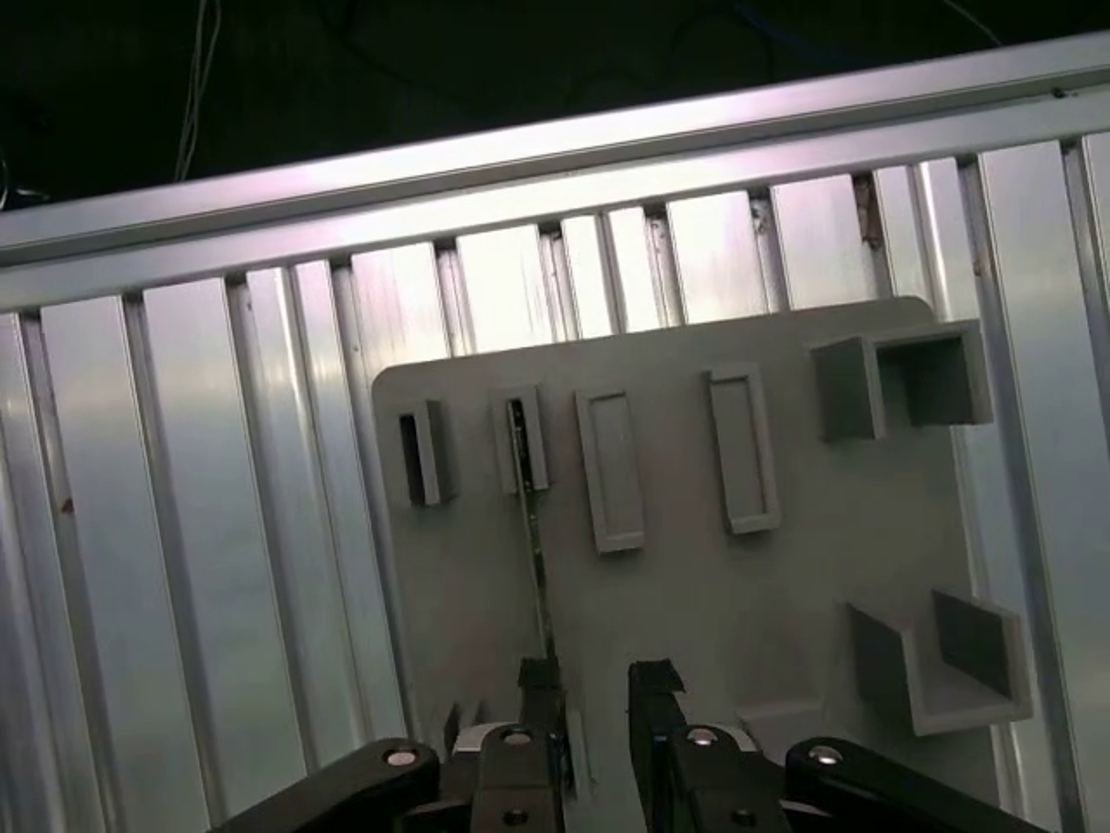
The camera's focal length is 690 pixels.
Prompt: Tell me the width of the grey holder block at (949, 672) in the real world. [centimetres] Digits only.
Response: 5.4

